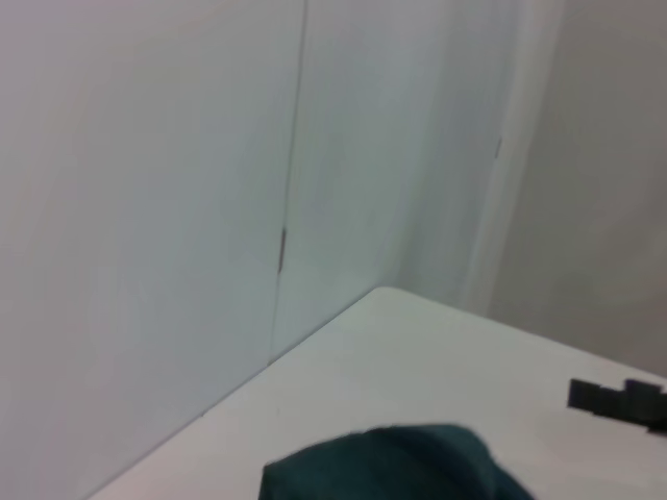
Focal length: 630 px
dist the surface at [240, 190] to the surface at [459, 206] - 61 centimeters
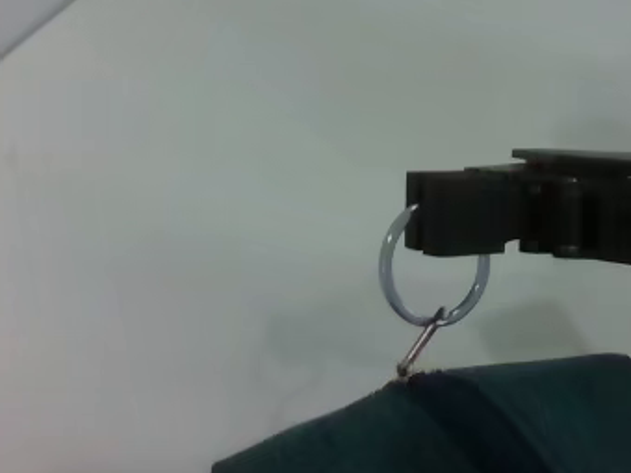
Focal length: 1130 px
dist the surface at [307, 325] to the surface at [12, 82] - 21 centimeters
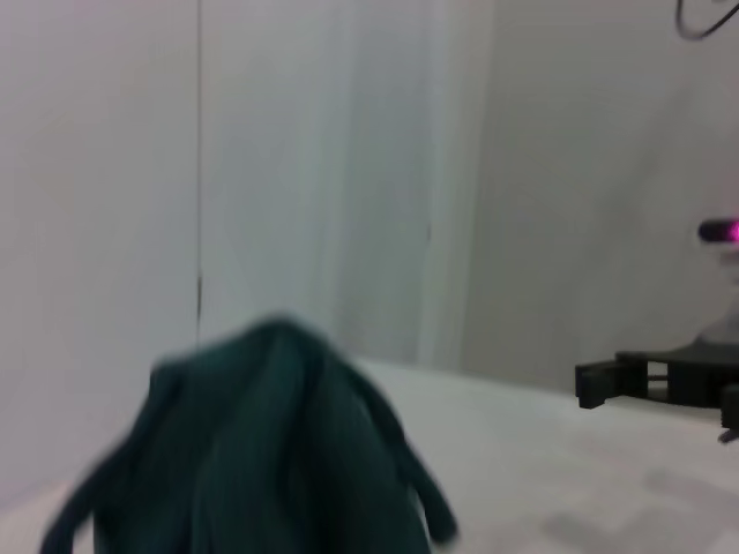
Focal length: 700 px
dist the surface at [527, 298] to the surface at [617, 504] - 99 centimeters
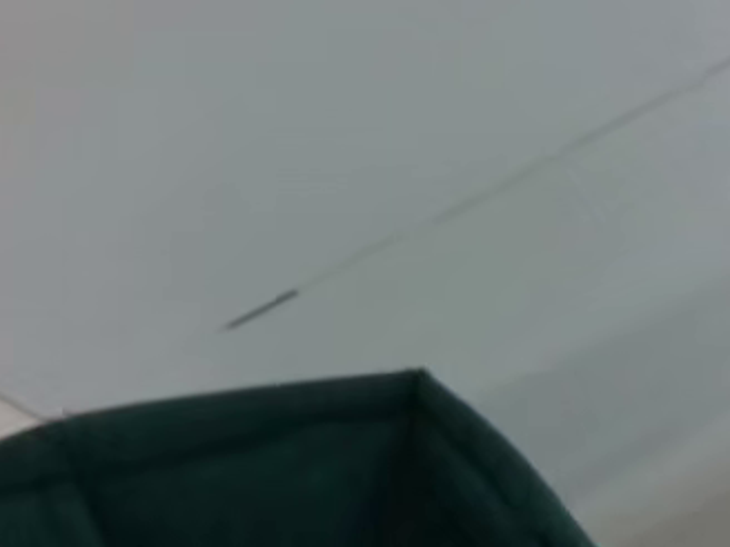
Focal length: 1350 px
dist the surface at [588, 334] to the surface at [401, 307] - 20 centimeters
